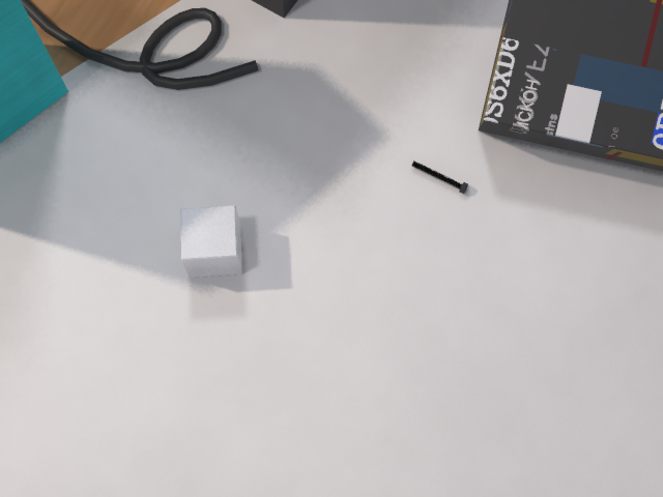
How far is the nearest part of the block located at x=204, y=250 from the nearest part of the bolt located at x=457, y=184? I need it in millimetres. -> 80
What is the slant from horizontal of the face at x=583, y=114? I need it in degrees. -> 20
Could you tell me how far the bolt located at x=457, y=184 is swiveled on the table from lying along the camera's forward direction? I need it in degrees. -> 61
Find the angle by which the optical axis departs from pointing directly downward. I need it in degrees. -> 21
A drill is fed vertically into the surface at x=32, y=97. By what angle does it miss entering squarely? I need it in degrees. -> 90
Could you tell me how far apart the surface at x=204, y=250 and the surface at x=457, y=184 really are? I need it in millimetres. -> 115
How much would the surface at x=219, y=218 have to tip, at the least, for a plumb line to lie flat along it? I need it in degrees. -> 90
